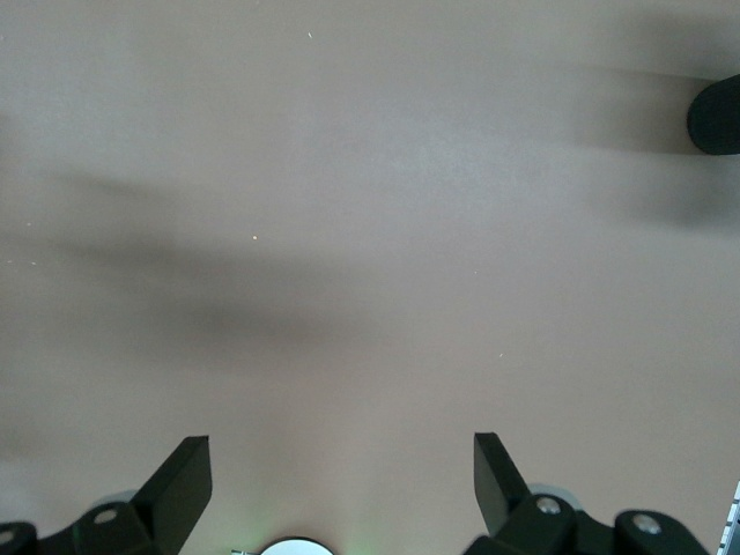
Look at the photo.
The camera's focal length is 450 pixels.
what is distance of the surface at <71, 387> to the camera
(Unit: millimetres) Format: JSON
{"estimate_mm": 662}
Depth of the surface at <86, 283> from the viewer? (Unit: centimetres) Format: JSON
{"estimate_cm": 63.3}
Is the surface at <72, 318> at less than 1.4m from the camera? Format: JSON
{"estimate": true}
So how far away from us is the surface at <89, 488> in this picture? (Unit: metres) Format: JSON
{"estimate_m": 0.692}
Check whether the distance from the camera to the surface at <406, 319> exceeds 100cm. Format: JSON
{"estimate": false}
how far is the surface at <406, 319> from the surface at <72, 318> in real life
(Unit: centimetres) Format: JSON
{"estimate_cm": 48.4}
